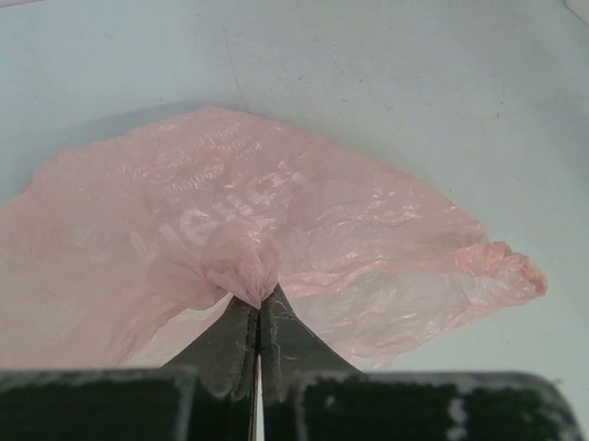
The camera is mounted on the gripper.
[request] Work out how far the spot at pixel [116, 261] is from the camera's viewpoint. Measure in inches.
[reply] 16.9 inches.
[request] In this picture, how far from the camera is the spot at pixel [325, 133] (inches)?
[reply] 21.8 inches.
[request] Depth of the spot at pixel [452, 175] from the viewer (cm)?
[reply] 55.1 centimeters.
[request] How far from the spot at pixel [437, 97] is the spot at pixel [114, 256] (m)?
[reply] 0.433 meters.
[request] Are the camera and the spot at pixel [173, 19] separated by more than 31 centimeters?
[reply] Yes.
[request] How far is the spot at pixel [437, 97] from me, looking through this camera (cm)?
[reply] 58.7 centimeters.
